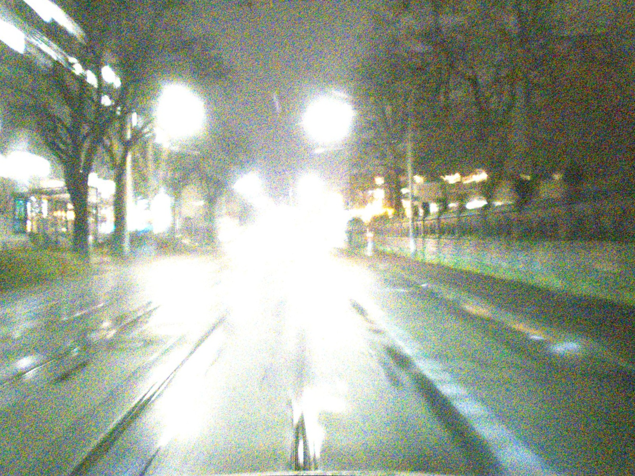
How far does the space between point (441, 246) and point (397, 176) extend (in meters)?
33.6

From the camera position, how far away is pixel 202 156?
5109cm

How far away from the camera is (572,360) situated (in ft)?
26.8

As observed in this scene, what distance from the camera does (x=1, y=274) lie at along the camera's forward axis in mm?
18407

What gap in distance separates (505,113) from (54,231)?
34.8 m

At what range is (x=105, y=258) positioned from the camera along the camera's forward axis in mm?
33303

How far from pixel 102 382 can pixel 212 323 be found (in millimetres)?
4131

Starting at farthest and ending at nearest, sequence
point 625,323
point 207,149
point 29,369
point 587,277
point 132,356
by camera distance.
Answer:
point 207,149 → point 587,277 → point 625,323 → point 132,356 → point 29,369

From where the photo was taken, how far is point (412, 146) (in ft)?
115

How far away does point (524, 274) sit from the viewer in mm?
18603

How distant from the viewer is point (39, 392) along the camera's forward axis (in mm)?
6079

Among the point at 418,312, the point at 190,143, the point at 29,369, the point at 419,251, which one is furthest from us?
the point at 190,143

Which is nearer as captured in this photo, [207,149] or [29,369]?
[29,369]

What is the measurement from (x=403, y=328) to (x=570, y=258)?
684 cm

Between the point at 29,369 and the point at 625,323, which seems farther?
the point at 625,323

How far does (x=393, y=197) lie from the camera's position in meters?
62.1

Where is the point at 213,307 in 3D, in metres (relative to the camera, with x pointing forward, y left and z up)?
(13.33, 2.16, -1.38)

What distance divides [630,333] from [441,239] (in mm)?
20388

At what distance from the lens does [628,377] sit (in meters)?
7.38

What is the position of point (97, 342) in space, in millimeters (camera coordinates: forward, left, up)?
(8686, 2984, -1357)

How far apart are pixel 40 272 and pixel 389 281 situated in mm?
11343

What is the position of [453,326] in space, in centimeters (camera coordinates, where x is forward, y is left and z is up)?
(1052, -223, -139)

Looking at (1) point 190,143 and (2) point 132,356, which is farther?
(1) point 190,143
